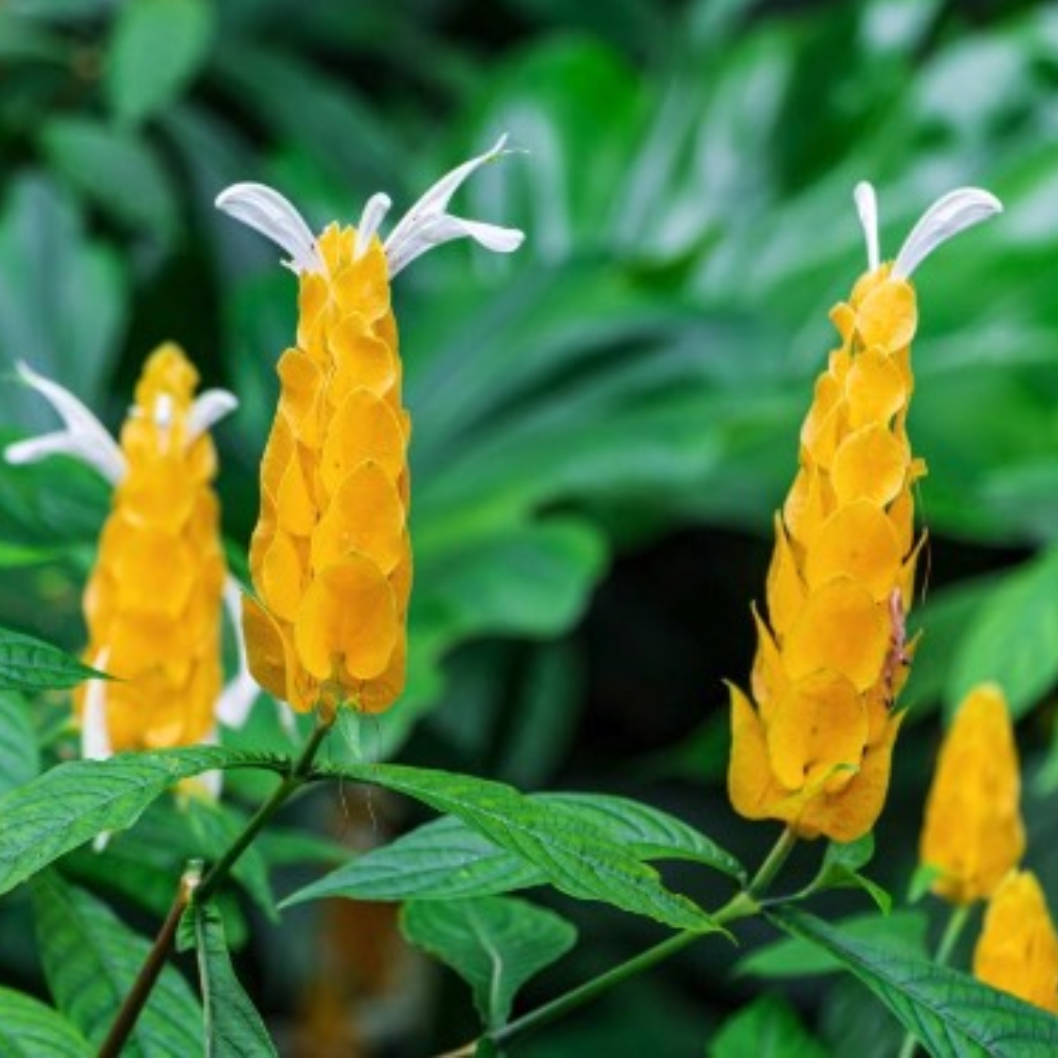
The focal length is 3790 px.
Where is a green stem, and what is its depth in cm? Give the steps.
Location: (657, 951)
Edges: (499, 1042), (793, 841)
Size in pixels = sqrt((793 - 499)^2 + (1042 - 841)^2) = 356 px
Physical size: about 6.9 cm
Distance = focal length * physical size / size in pixels = 3790 * 6.9 / 356 = 73.5 cm
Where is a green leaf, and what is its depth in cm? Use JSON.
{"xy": [52, 827], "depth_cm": 66.3}
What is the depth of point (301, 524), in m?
0.700
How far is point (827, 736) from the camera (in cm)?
72.0
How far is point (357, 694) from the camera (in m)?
0.705
